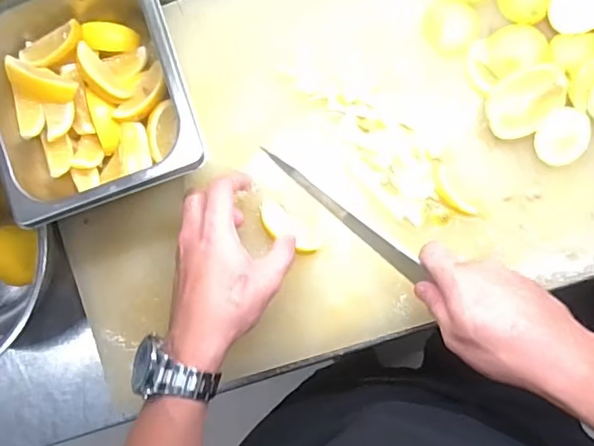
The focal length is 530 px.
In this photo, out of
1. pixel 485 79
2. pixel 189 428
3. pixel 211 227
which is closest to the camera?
pixel 189 428

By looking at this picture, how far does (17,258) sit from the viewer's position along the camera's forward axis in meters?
0.46

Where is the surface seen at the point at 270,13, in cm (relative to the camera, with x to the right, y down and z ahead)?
(-2.5, -18.6, 50.2)

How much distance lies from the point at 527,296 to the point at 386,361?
0.707ft

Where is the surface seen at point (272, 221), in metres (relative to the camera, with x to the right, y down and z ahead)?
(-0.022, 0.000, 0.475)

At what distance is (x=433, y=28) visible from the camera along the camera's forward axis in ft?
1.63

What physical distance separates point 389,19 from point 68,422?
0.50 m

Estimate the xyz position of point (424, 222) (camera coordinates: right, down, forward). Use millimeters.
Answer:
(109, 1, 469)

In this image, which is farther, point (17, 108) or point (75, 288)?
point (75, 288)

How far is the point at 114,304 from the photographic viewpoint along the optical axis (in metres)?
0.50

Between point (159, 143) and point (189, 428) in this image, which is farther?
point (159, 143)

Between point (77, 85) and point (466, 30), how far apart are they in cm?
33.3

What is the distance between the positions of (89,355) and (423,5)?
0.45 m

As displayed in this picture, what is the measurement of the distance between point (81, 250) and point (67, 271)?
0.03 metres

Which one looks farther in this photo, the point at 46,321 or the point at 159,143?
the point at 46,321

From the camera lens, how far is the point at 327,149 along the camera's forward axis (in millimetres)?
480

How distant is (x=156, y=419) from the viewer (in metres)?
0.35

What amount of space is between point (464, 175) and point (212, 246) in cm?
23.0

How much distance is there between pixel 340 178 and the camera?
47.9cm

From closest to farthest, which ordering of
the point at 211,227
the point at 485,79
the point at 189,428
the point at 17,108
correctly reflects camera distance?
1. the point at 189,428
2. the point at 211,227
3. the point at 17,108
4. the point at 485,79

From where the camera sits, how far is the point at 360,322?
0.46 m

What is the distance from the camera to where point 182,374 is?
35.8cm

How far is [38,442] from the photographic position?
0.51 meters
